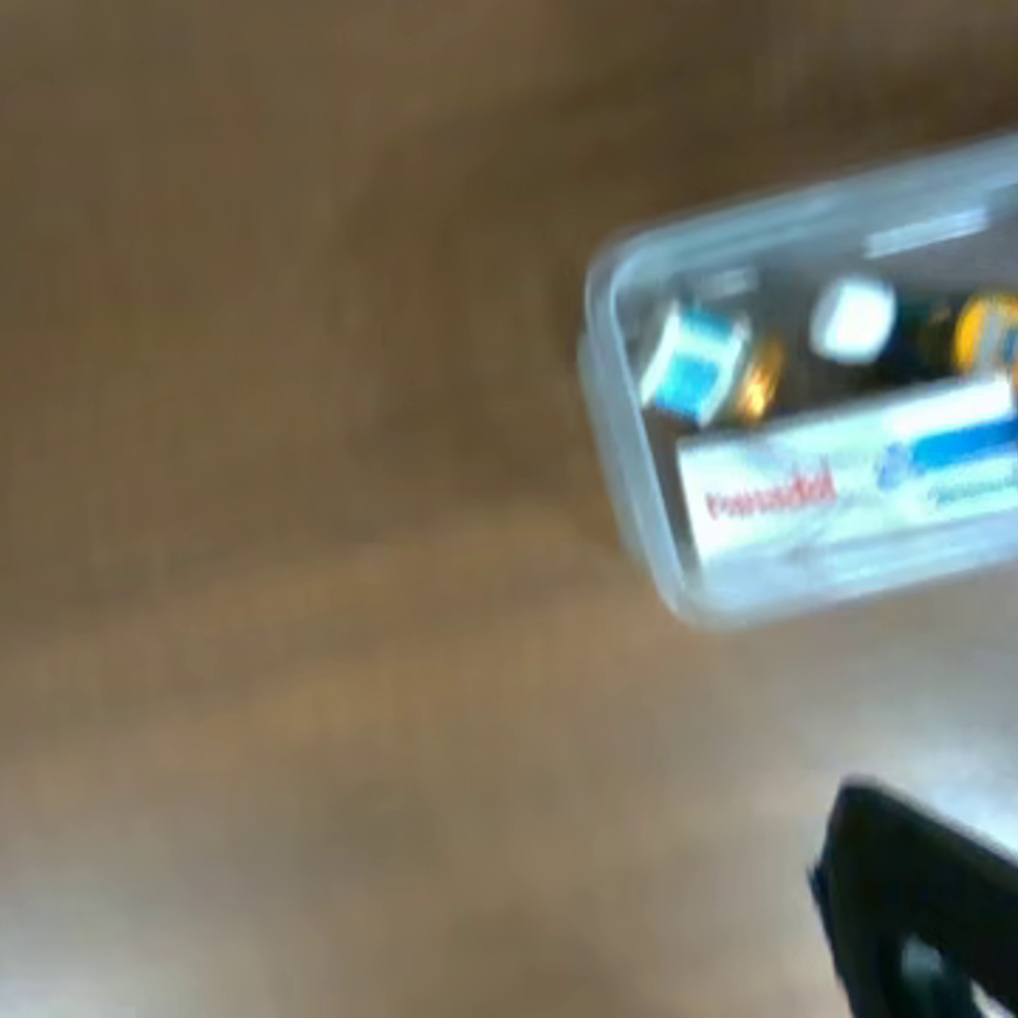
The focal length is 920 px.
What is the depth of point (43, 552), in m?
0.410
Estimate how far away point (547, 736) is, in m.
0.404
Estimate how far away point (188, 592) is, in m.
0.408
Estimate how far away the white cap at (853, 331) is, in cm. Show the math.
Physical size ≈ 3.5 cm
Opposite edges: (853, 275), (853, 363)
Size in pixels = 363 − 275 = 88 px
Depth = focal length × physical size / size in pixels = 920 × 3.5 / 88 = 36.6 cm
